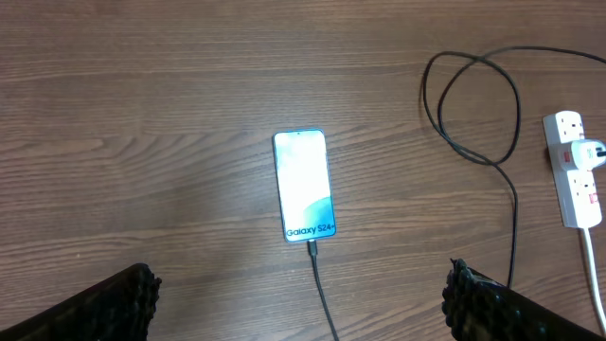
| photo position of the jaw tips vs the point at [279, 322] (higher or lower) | higher |
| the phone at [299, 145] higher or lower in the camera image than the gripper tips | higher |
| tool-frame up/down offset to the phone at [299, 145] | 0.091 meters down |
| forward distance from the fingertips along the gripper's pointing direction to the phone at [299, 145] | 0.347 meters |
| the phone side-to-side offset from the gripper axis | 0.006 meters to the left |
